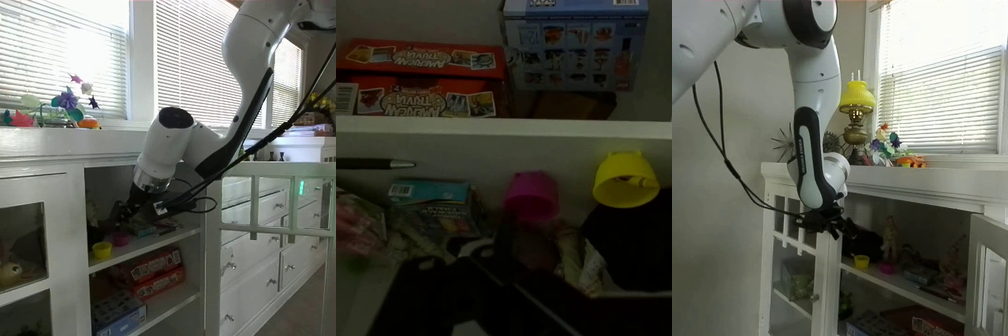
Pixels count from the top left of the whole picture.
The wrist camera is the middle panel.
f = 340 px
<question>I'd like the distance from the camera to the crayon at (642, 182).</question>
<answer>Estimated at 28.3 centimetres.</answer>
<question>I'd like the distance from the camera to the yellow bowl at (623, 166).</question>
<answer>Estimated at 29.0 centimetres.</answer>
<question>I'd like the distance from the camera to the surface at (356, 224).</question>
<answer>Estimated at 42.1 centimetres.</answer>
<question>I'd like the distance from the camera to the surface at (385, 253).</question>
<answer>Estimated at 49.5 centimetres.</answer>
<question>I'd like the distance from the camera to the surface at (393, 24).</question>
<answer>Estimated at 60.2 centimetres.</answer>
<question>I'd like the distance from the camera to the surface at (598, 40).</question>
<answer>Estimated at 46.6 centimetres.</answer>
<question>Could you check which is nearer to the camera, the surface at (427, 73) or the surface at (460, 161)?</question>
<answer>Should be the surface at (460, 161).</answer>
